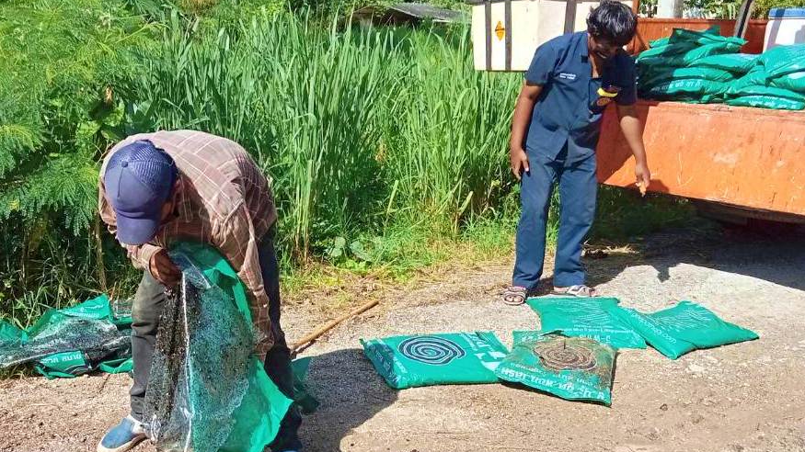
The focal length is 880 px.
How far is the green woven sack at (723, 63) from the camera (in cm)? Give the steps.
Endpoints: (697, 61), (753, 67)
Actual size ≈ 34.1 cm
Size in pixels = √((753 - 697)² + (67 - 61)²) = 56 px
Depth = focal length · actual size / size in pixels = 880 · 34.1 / 56 = 535.9 cm
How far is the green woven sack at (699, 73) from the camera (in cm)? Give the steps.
Endpoints: (671, 73), (733, 75)
Actual size ≈ 38.1 cm
Size in pixels = √((733 - 671)² + (75 - 73)²) = 62 px
Depth = focal length · actual size / size in pixels = 880 · 38.1 / 62 = 540.8 cm
